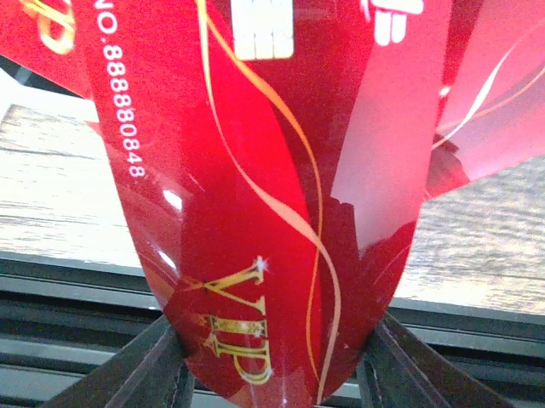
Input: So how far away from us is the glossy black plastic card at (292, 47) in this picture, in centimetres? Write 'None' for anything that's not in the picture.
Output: None
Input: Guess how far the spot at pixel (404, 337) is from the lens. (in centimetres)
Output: 6.9 centimetres
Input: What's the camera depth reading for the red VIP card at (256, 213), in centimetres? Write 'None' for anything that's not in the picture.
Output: 5.3 centimetres
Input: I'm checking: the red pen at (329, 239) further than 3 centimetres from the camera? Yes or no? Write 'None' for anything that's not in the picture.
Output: None
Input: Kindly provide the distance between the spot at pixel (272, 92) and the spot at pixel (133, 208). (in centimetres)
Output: 3.0 centimetres
